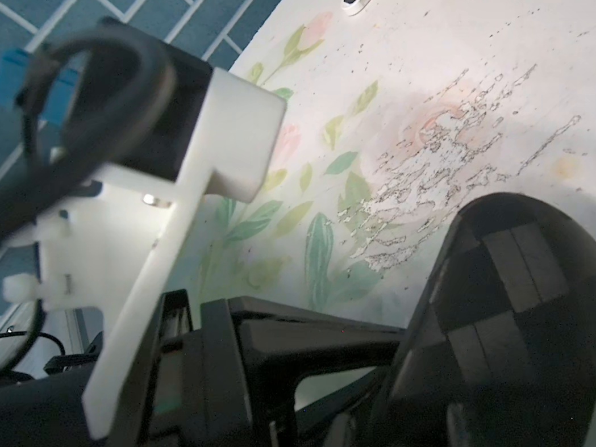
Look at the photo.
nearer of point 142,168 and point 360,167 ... point 142,168
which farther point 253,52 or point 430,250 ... point 253,52
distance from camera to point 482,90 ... 21cm
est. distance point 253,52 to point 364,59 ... 19cm
